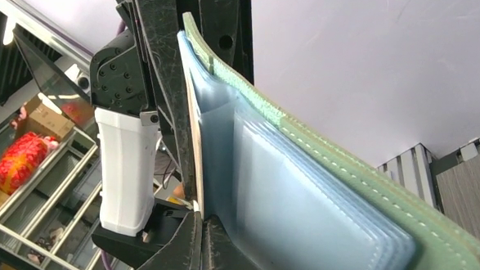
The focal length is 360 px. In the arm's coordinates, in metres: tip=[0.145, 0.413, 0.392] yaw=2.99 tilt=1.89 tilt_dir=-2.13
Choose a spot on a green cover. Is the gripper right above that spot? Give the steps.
Green cover: at (451, 267)
Going straight down, the gripper lands: below the picture
Offset right in the picture ≈ 0.054 m
Offset up in the picture ≈ -0.076 m (measured in the arm's xy plane; from this camera angle, the point appears above the landing spot)
Picture right, in the arm's axes = (cos(yaw), sin(yaw)) = (cos(2.99), sin(2.99)) = (-0.989, 0.151)
Picture up, in the arm's axes = (-sin(yaw), cos(yaw)) = (-0.151, -0.989)
Move = offset right × picture right + offset up × picture up = 0.054 × (-0.989, 0.151) + (-0.076) × (-0.151, -0.989) = (-0.042, 0.083) m
Goal = tip + move = (0.145, 0.413) + (-0.042, 0.083) = (0.103, 0.496) m
Length of the move = √((-0.042)² + 0.083²) = 0.093 m
Lined up (within 0.02 m)? 0.093 ≥ 0.02, so no
